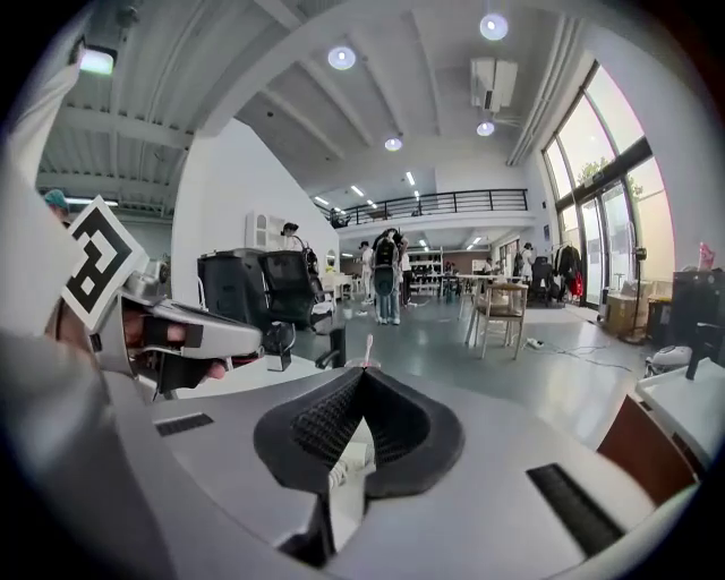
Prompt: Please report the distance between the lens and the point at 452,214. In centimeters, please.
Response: 492.9 centimeters

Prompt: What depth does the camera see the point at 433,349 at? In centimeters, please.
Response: 167.7 centimeters

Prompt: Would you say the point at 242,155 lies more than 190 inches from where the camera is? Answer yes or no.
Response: No

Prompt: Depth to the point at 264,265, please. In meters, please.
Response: 1.401 meters

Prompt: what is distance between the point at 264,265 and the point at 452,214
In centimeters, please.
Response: 551.1 centimeters

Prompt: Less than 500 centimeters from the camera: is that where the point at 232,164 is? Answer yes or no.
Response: Yes

